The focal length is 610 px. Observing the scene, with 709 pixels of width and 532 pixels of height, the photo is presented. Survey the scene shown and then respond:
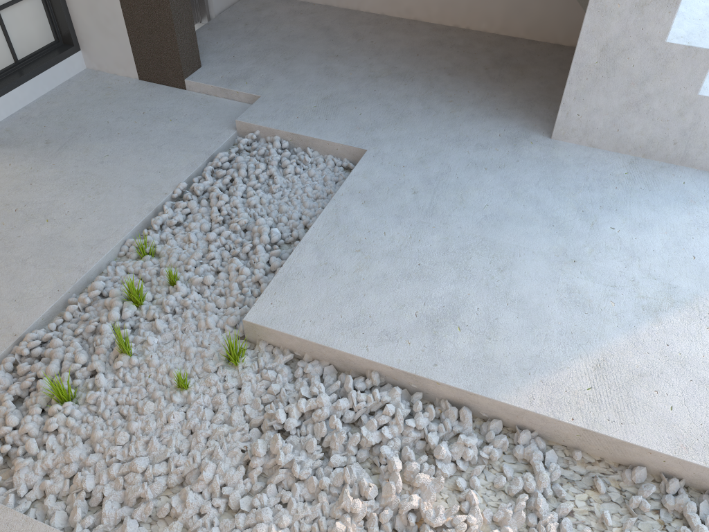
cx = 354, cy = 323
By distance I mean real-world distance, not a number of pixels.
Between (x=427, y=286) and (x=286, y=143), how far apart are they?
1207mm

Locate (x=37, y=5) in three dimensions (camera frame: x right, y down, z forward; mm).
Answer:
(-1682, -1688, 3246)

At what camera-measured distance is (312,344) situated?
2051 millimetres

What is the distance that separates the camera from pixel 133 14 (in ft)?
10.4

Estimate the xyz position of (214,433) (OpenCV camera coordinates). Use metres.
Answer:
(-0.43, 0.34, 1.87)

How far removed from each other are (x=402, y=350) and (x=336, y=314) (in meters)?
0.27

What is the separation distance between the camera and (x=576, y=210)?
2.57 metres

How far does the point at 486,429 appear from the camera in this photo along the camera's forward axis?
1930 mm

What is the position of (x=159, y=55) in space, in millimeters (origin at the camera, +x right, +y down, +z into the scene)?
(-1048, -1440, 3286)

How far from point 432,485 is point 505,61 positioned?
2.76 metres

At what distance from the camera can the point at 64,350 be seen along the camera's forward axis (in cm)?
208

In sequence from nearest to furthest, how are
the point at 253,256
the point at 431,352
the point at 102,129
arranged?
the point at 431,352 → the point at 253,256 → the point at 102,129

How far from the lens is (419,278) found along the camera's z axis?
2.26m

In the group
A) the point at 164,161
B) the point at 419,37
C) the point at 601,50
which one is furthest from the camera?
the point at 419,37

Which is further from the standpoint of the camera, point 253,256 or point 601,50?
point 601,50

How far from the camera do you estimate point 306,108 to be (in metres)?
3.13

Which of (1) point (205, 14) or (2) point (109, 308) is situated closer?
(2) point (109, 308)

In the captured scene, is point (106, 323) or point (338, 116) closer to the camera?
point (106, 323)

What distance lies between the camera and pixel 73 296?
231 cm

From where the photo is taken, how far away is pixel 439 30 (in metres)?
3.84

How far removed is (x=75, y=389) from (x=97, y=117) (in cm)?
178

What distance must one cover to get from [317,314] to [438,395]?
504 mm

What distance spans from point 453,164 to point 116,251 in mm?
1516
